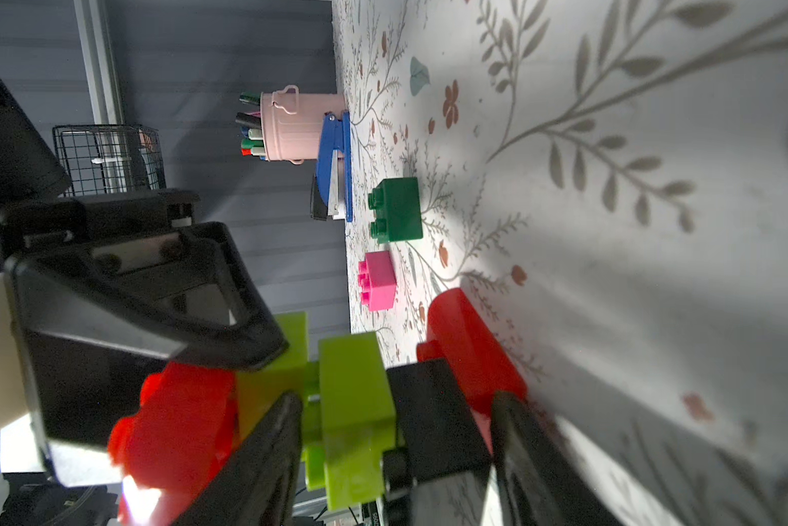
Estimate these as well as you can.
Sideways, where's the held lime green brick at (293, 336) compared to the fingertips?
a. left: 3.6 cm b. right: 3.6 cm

a

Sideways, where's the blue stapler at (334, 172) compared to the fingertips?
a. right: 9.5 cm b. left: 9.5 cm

b

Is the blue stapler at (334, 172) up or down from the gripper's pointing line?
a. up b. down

b

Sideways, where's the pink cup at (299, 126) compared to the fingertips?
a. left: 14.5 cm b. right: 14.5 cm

a

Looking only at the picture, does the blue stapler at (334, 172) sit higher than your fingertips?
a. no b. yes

b

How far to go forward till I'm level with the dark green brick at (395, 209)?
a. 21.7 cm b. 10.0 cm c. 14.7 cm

b

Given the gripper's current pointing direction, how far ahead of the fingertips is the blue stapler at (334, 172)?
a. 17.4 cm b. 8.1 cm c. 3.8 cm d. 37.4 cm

d

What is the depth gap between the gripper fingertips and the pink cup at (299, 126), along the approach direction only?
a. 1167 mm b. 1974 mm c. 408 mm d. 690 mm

c

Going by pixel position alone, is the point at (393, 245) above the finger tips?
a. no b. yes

b

